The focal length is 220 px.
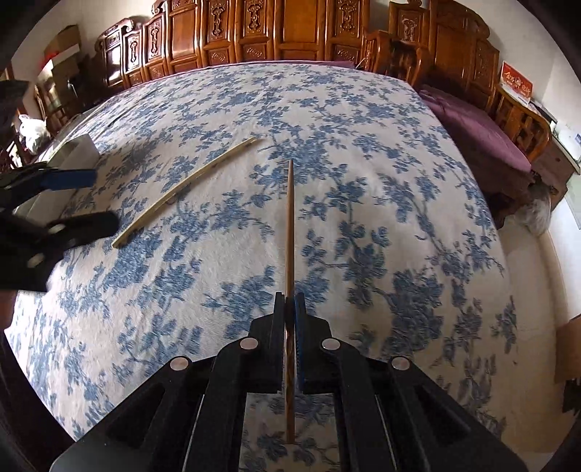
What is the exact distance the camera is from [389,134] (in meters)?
0.251

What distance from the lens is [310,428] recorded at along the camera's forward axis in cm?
9.9

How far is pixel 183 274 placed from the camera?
15.3 cm

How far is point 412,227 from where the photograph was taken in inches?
6.77

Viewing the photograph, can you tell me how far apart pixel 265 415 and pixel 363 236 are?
14.5cm

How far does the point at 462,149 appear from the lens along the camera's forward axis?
20.95 inches

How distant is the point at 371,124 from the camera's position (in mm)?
264

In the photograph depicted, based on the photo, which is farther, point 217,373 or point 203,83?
point 203,83

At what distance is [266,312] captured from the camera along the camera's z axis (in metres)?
0.140

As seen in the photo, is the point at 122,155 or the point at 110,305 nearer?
the point at 110,305

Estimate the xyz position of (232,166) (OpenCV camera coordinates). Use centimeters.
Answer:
(-5.8, -8.0, 21.4)

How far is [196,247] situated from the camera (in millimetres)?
165

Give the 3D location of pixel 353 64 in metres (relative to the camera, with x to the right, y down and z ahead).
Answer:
(0.314, -0.877, 0.791)

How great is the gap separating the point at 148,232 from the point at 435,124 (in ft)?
1.471

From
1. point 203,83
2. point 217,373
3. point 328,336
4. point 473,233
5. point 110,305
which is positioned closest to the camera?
point 217,373

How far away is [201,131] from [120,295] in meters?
0.231

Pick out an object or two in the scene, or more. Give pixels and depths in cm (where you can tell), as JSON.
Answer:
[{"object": "pale chopstick", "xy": [197, 174], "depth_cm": 20.7}, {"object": "tray", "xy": [72, 153]}, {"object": "darker brown chopstick", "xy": [289, 232], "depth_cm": 15.5}]

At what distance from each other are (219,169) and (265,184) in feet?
0.187
